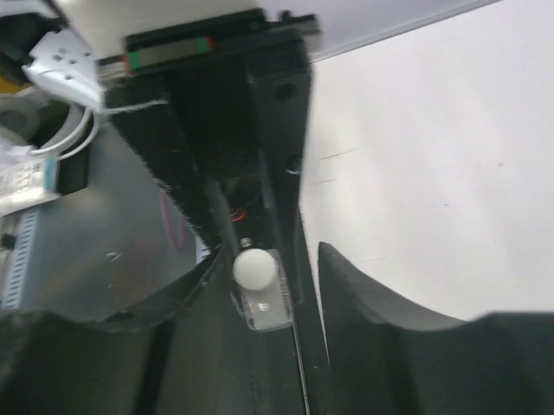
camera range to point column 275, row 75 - 10.9 centimeters
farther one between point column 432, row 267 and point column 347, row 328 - point column 432, row 267
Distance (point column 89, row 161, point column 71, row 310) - 29.4 centimeters
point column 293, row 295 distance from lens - 16.8 centimeters
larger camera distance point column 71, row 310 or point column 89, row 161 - point column 89, row 161
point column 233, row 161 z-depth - 16.9 centimeters
